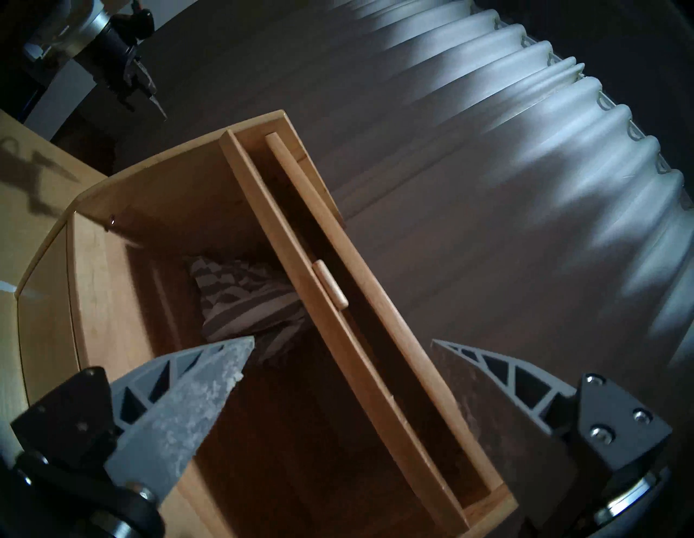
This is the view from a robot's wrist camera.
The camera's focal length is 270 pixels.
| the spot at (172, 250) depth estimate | 33 centimeters |
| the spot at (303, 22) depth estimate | 163 centimeters |
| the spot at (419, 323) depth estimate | 99 centimeters |
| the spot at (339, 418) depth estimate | 44 centimeters |
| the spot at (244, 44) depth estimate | 167 centimeters |
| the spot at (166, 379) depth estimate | 7 centimeters |
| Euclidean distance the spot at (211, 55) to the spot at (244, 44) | 32 centimeters |
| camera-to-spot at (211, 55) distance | 177 centimeters |
